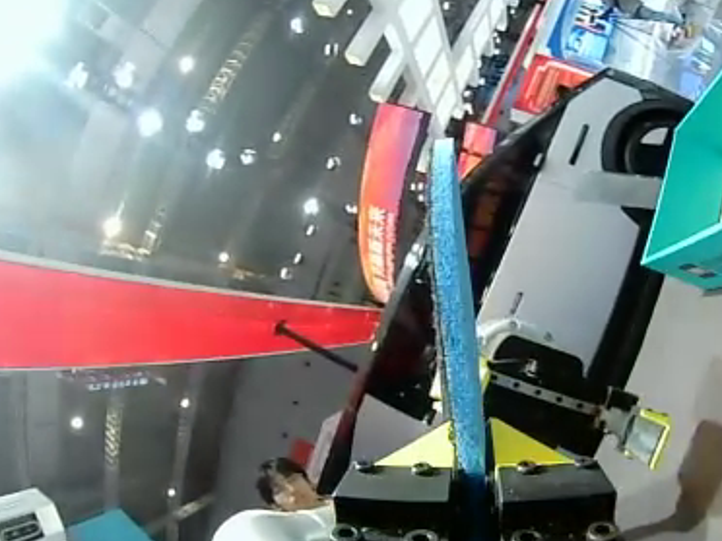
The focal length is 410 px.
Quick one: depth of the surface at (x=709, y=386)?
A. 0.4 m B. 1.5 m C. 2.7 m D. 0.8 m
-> A. 0.4 m
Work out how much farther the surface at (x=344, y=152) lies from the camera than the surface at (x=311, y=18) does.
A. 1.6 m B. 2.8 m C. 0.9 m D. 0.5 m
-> A. 1.6 m
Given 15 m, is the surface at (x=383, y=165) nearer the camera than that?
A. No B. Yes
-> B. Yes
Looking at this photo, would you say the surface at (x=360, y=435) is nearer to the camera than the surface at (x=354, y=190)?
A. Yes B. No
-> A. Yes
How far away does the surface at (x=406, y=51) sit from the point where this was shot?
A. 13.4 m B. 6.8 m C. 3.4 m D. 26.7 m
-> B. 6.8 m
